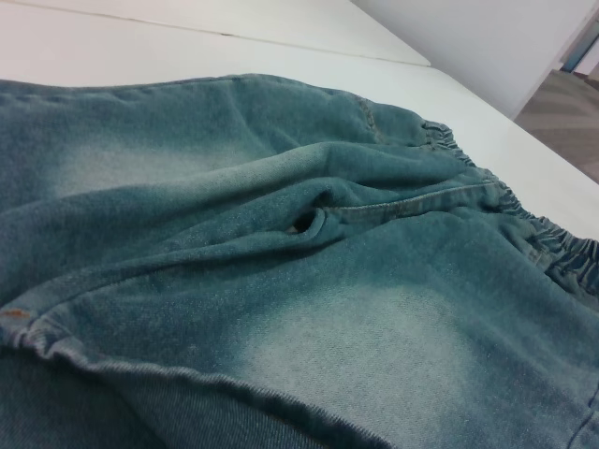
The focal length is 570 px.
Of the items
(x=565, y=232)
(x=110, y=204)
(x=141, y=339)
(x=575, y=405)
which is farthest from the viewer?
(x=565, y=232)

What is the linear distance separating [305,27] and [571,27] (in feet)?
1.339

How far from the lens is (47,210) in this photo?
0.233m

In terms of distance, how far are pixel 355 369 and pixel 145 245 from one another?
11.6cm

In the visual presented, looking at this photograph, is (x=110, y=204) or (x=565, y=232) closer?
(x=110, y=204)

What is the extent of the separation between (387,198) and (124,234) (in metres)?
0.195

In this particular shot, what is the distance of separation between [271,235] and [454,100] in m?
0.577

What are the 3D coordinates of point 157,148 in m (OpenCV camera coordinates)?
(-0.083, -0.048, 0.349)

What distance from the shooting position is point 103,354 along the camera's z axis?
204 millimetres

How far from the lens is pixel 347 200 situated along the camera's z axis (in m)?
0.360

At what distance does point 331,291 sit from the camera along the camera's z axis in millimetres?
300

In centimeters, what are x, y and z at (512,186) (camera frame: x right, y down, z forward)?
(23.3, -4.4, 61.1)

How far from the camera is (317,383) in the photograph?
252 mm

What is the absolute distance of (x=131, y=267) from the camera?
0.236 m

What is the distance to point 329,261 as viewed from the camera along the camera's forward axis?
31.0 centimetres

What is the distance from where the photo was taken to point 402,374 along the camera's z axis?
0.930 feet

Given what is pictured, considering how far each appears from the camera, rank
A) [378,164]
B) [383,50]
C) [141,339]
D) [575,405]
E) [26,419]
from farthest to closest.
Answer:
[383,50] → [378,164] → [575,405] → [141,339] → [26,419]

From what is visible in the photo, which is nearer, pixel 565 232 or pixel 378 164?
pixel 378 164

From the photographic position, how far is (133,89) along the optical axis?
37.5cm

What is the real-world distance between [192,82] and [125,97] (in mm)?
61

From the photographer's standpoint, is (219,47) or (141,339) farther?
(219,47)

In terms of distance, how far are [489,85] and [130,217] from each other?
2.629ft

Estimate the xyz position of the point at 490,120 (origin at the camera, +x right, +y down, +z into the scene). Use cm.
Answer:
(27.6, -15.1, 80.4)
